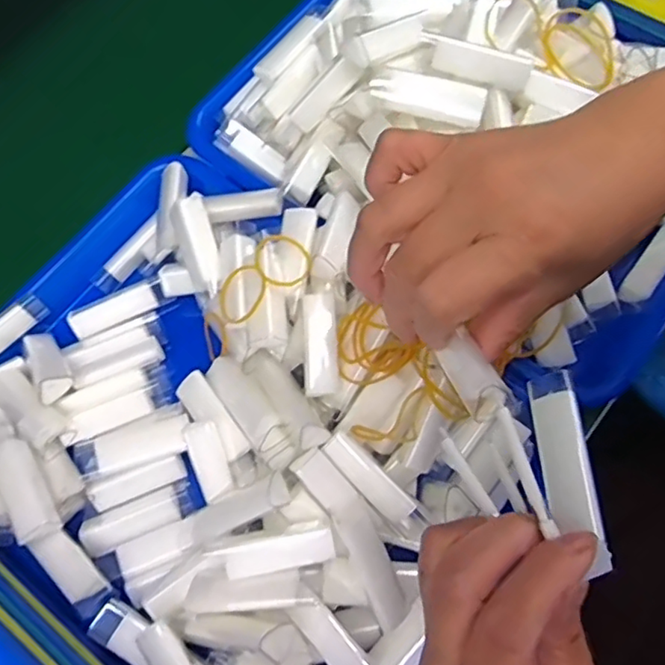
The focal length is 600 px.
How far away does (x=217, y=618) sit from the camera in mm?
290

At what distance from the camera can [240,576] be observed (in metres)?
0.293

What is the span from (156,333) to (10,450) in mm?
106

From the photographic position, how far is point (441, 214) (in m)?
0.222

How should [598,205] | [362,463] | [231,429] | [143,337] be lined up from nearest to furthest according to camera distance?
[598,205], [362,463], [231,429], [143,337]

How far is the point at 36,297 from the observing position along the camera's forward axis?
37.4 cm

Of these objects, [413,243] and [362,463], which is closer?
[413,243]

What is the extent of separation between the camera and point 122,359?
1.205ft

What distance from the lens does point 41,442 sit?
0.341 m

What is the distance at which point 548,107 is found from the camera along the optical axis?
34.1 centimetres

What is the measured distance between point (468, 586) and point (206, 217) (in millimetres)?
265

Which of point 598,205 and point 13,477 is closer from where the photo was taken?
point 598,205

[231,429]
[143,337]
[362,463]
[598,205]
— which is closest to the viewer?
[598,205]

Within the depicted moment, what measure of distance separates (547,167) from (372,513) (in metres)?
0.191

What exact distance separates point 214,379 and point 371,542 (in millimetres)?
128

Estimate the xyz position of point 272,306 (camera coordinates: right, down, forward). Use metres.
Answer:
(-0.033, -0.014, 0.331)

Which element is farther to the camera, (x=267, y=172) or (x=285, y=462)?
(x=267, y=172)

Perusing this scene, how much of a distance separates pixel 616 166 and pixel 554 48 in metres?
0.186

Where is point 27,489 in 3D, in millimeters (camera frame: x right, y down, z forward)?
(-165, 85, 322)

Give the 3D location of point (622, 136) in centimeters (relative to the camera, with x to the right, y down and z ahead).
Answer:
(10.8, -7.3, 22.2)

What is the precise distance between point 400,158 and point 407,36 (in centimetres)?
17.7

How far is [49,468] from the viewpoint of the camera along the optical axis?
13.26 inches

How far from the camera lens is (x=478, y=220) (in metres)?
0.211
